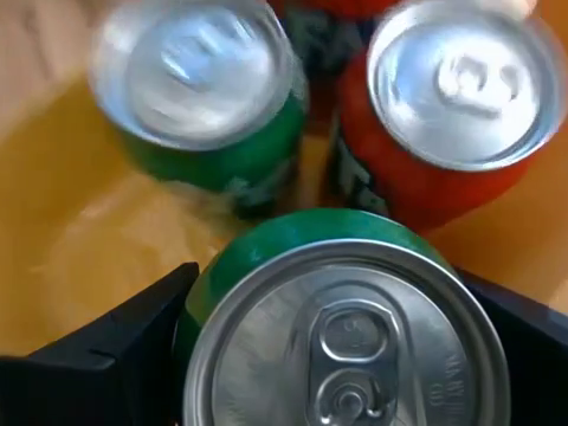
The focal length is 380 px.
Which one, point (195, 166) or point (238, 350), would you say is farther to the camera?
point (195, 166)

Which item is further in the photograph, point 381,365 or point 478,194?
point 478,194

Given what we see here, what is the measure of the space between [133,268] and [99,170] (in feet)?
0.173

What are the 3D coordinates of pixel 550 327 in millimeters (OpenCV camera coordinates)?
(47, 20, 67)

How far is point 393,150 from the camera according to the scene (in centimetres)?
10.7

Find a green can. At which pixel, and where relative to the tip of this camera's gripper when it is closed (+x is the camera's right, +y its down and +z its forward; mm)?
[340,326], offset (0, 2, -40)

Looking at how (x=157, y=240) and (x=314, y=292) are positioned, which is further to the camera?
(x=157, y=240)

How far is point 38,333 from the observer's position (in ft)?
0.604

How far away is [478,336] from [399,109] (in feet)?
0.196

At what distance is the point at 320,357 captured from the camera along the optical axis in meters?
0.069

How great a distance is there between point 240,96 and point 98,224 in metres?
0.127

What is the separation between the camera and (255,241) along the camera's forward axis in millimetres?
77

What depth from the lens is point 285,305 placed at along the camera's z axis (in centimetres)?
7.0

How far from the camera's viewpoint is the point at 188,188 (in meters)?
0.127

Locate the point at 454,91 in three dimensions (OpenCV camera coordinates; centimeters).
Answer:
(4.5, -3.2, 10.2)

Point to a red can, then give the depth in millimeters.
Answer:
(452, 101), 101 millimeters

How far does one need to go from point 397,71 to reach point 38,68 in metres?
0.256

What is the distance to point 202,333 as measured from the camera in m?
0.067

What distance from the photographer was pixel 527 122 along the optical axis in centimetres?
10.2
